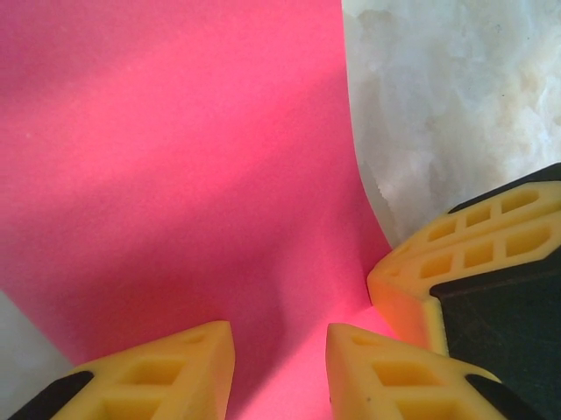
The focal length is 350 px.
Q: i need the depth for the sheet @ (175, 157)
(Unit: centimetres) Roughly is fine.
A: That's 9 cm.
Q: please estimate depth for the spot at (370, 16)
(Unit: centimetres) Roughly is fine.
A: It's about 13 cm away.
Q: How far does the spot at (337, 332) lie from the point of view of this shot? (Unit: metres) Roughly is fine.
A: Roughly 0.08 m.
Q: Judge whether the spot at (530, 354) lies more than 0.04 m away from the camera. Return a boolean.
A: true
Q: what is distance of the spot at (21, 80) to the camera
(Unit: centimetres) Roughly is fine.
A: 7 cm or so.
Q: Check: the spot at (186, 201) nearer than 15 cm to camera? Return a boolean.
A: true
